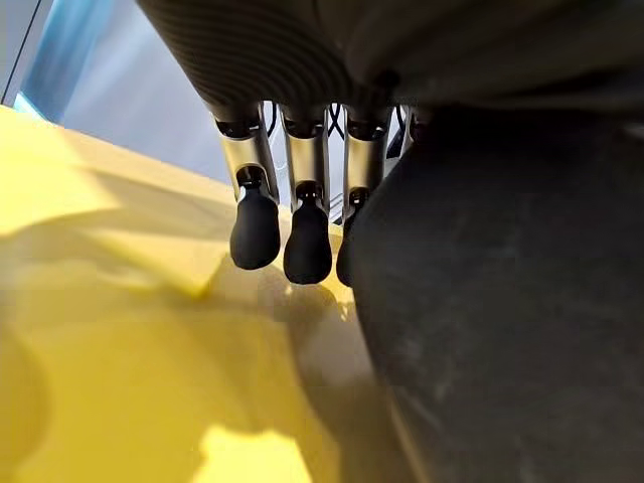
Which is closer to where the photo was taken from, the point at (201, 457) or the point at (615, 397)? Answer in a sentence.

In the depth comparison of the point at (201, 457) and the point at (615, 397), the closer one is the point at (615, 397).

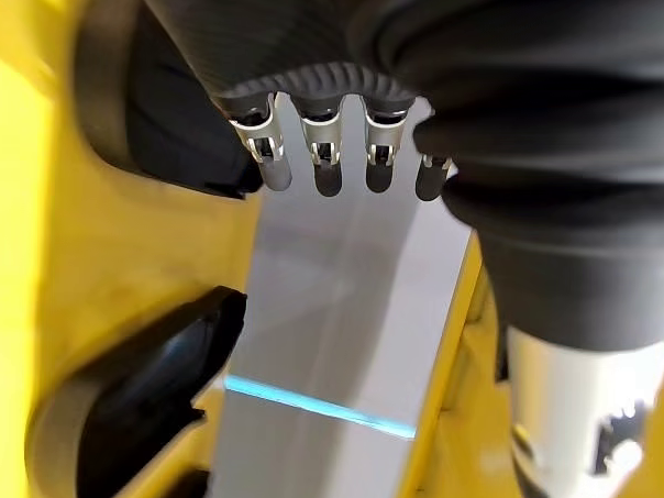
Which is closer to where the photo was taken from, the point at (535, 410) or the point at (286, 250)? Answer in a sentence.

In the depth comparison of the point at (535, 410) and the point at (286, 250), the closer one is the point at (535, 410).

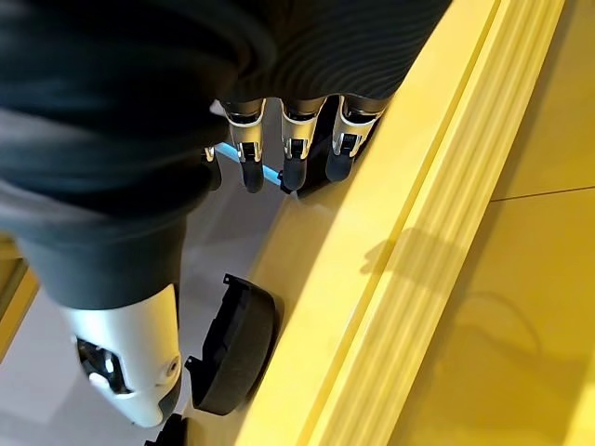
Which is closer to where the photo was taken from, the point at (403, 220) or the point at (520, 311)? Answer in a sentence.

In the depth comparison of the point at (403, 220) and the point at (520, 311), the closer one is the point at (520, 311).

